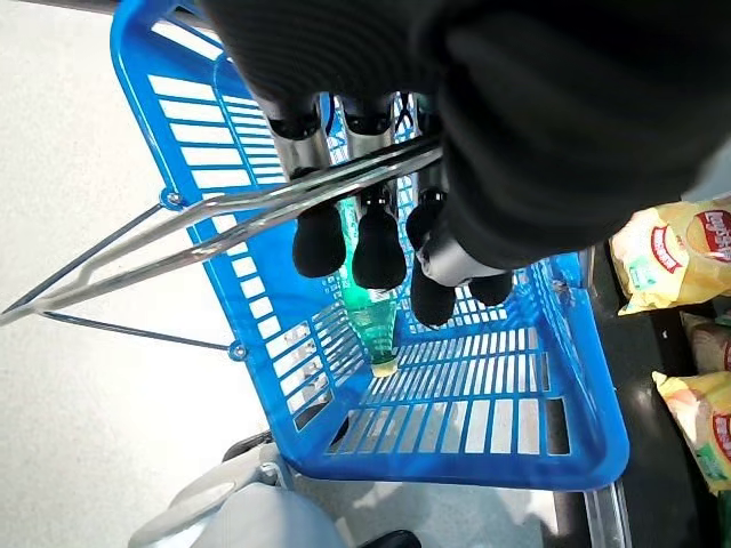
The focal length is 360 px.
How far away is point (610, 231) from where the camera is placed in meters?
0.068

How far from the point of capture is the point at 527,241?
73 millimetres

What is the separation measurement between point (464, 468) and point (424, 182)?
20.6cm

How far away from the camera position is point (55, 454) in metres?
0.739

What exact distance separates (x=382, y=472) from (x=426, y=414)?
6.6 cm

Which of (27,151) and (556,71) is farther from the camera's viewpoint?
(27,151)

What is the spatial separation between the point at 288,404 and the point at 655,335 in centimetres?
54.2

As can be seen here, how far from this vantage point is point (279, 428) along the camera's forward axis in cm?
30.4

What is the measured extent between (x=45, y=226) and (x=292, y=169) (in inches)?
38.22

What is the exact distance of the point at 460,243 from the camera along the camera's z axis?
88 mm

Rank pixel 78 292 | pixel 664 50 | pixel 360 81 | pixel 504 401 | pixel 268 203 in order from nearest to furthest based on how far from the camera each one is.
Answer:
1. pixel 664 50
2. pixel 360 81
3. pixel 268 203
4. pixel 78 292
5. pixel 504 401

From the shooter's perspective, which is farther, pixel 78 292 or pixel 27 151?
pixel 27 151

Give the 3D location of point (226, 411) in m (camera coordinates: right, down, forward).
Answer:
(-0.318, 0.254, 0.775)

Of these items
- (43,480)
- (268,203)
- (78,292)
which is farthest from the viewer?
(43,480)

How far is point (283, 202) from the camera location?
4.37 inches

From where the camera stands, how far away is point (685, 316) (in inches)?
20.82

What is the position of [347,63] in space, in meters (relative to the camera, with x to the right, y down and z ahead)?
(-0.005, -0.043, 0.067)

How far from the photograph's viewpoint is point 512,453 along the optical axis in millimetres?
248

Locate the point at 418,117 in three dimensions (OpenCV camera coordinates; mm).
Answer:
(14, -54, 109)

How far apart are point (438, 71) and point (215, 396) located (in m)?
0.838

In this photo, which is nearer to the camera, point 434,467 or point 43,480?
point 434,467

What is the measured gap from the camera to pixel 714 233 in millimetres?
431

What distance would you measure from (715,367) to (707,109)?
23.83 inches
